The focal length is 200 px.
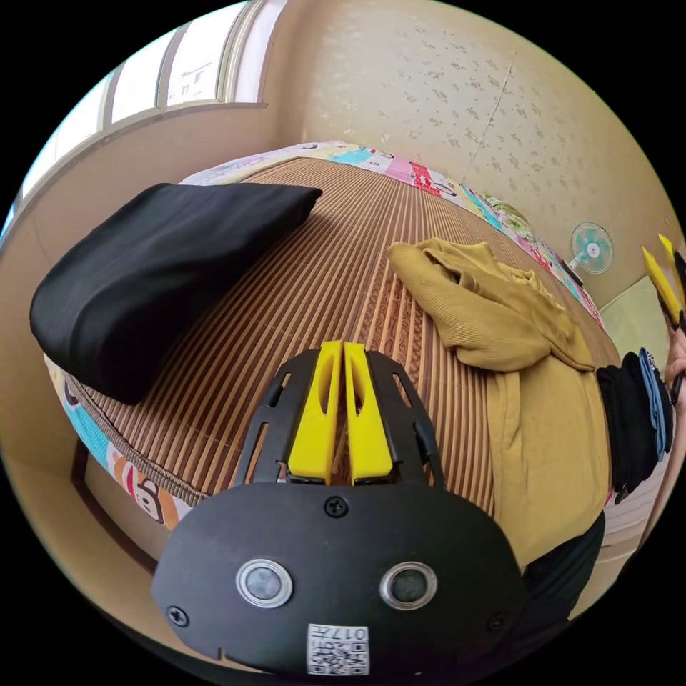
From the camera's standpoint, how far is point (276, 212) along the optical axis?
0.529 ft

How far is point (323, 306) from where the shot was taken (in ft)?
0.540

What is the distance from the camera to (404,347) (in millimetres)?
162

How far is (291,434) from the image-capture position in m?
0.071

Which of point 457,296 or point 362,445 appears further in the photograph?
point 457,296

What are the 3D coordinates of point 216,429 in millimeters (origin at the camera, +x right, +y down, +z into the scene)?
(-76, 46, 99)

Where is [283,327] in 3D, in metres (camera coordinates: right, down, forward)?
(-0.047, -0.017, 0.145)

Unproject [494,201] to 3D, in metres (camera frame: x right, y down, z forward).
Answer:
(0.827, -0.832, 0.755)

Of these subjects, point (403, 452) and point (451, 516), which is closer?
point (451, 516)

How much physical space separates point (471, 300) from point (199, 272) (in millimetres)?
222

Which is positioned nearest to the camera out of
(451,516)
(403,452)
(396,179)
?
(451,516)

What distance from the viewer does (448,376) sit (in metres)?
0.158

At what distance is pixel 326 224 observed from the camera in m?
0.239

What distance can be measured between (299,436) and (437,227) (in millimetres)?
422

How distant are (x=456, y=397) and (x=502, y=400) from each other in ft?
0.153

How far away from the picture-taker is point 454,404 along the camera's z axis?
0.146 metres

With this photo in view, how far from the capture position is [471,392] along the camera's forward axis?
0.154 meters

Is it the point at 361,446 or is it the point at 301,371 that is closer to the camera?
the point at 361,446

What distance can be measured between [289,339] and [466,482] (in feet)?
0.558

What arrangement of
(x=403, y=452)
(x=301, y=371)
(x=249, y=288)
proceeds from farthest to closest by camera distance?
(x=249, y=288), (x=301, y=371), (x=403, y=452)

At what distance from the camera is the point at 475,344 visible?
15.0 cm

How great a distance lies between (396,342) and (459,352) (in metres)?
0.058

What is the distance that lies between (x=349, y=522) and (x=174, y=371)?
0.137 metres
